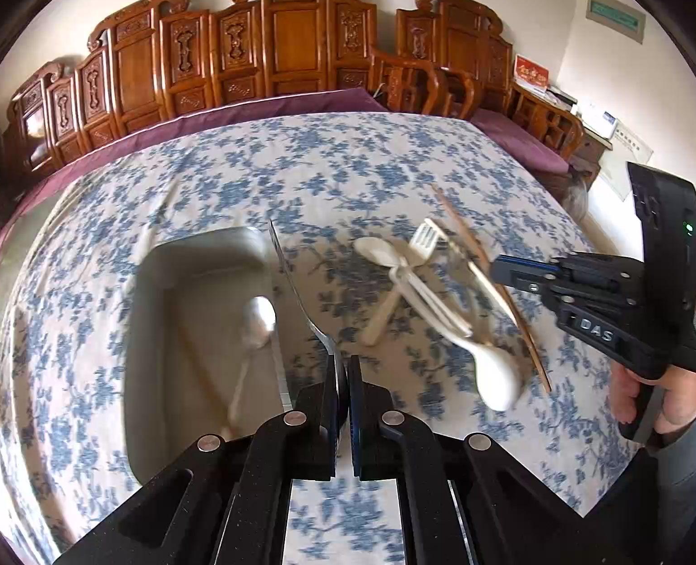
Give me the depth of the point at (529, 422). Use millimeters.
192mm

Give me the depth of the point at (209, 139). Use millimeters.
455mm

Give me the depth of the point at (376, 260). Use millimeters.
275mm

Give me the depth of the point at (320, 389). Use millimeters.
96mm

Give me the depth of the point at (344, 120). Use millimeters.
520mm

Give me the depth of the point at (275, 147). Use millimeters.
426mm

